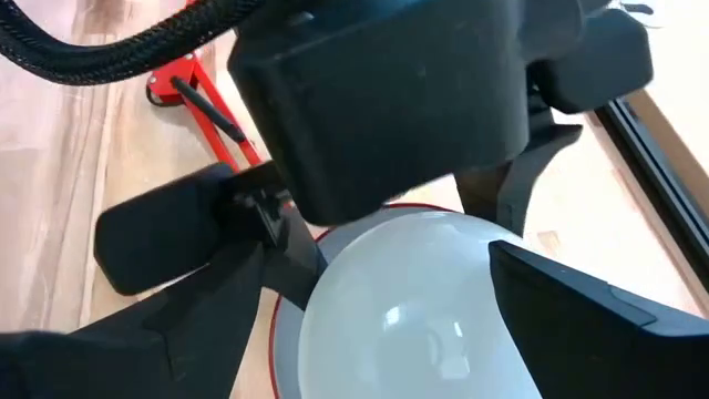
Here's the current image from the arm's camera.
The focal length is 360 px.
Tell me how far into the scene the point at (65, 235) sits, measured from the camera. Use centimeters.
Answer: 26.6
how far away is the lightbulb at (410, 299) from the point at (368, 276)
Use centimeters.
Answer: 1.6
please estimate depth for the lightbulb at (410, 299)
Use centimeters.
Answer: 12.1
